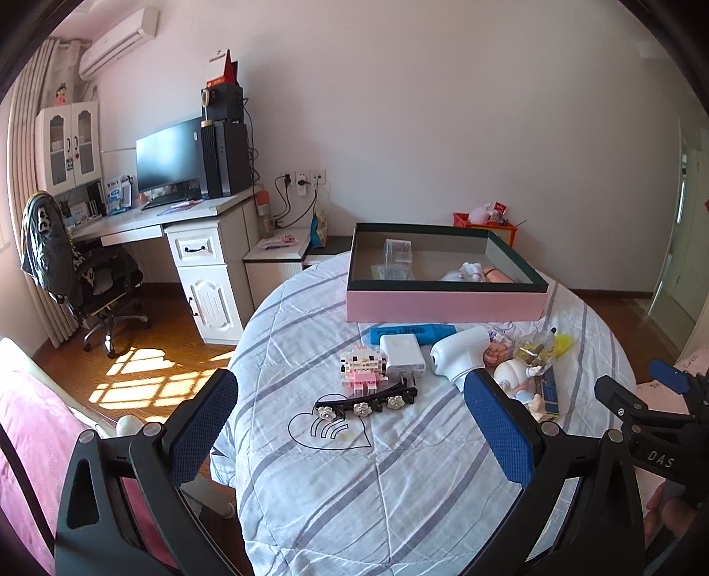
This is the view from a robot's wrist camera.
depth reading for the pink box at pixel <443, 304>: 32.7 cm
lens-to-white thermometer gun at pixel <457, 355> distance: 23.7 cm
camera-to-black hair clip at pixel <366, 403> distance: 21.9 cm
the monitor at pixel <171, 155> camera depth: 119.5 cm
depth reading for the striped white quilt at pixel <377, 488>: 16.2 cm
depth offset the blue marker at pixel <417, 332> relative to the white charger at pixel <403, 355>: 3.9 cm
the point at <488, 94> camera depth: 110.3 cm
